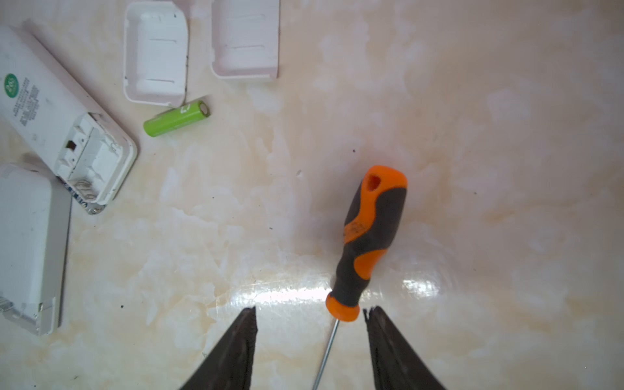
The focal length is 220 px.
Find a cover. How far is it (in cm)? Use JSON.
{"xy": [156, 51], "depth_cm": 13.8}
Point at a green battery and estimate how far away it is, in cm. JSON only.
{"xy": [176, 118], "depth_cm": 13.5}
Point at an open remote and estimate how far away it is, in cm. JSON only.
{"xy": [50, 112], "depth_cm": 14.4}
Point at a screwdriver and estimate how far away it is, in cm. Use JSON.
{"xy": [371, 229], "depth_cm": 9.7}
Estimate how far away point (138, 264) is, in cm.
16.5
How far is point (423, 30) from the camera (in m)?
0.11
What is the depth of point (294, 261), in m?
0.14
